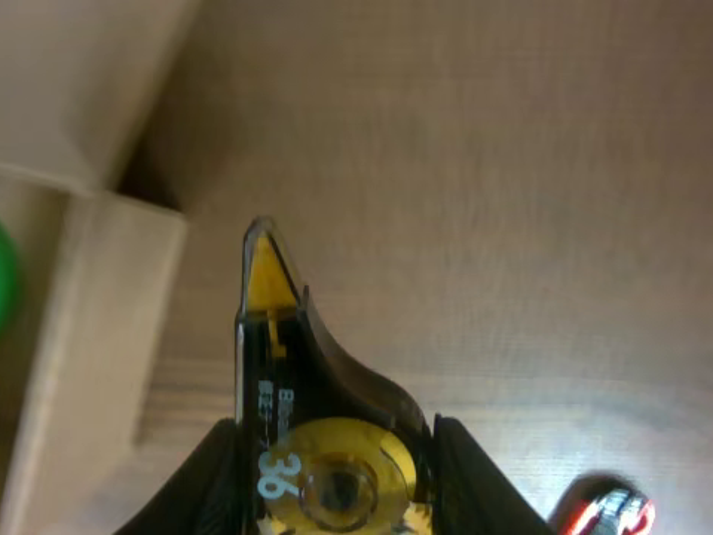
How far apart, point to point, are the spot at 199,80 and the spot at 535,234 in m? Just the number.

0.201

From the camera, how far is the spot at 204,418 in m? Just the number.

0.261

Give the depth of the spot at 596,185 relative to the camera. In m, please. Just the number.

0.267

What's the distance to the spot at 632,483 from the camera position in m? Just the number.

0.271

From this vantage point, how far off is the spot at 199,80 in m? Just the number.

0.258

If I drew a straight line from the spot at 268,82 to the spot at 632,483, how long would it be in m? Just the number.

0.298

